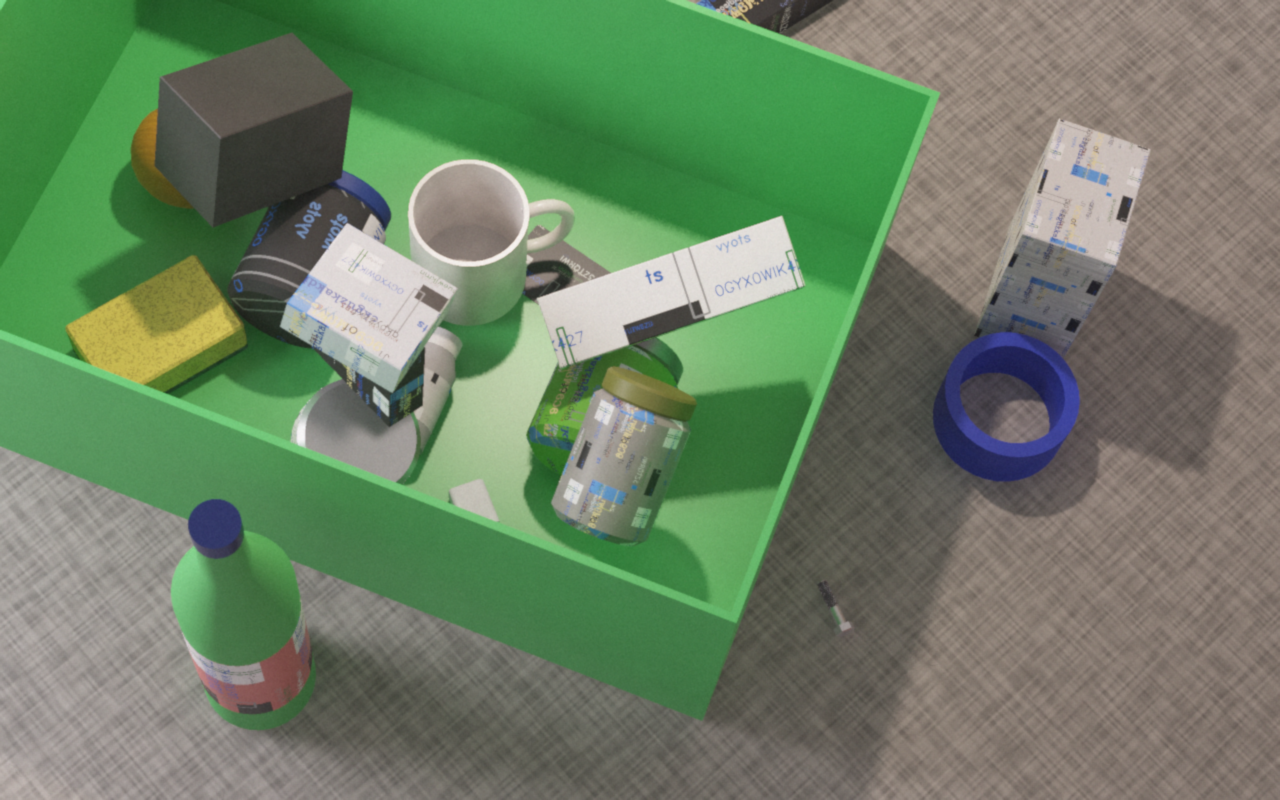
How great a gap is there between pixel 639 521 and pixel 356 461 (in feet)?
0.653

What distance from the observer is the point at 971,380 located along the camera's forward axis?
5.536ft

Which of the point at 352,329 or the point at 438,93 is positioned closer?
the point at 352,329

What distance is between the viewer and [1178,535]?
164.9 cm

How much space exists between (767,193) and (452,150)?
0.790ft

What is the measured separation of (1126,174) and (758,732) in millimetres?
460

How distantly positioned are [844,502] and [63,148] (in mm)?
635

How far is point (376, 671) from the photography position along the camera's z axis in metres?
1.569

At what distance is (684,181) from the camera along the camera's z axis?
173.4 cm

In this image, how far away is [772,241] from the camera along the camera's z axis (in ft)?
5.041

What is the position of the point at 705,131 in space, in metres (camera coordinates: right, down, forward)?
(0.048, -0.196, 1.671)

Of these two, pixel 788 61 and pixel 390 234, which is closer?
pixel 788 61

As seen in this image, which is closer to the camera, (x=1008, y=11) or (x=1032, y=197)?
(x=1032, y=197)

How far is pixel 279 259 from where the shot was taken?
5.220 feet

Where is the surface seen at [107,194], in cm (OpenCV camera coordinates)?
(-39.5, -15.3, 169.7)

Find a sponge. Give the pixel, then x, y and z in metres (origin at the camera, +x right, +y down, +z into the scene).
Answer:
(162, 329), at (-0.337, -0.050, 1.615)

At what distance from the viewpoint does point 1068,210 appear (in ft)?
5.117

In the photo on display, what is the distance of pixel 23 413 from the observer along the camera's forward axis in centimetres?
152.7
